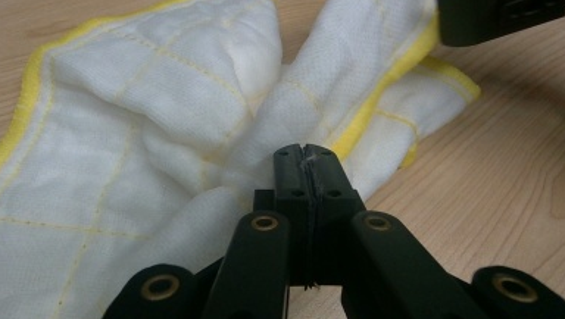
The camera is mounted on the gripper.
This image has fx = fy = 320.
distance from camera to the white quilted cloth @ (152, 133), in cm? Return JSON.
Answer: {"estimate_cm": 10.7}
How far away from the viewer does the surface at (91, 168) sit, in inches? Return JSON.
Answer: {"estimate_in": 4.9}
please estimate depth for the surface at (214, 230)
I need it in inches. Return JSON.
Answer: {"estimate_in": 3.7}
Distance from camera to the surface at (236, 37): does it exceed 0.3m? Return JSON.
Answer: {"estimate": false}
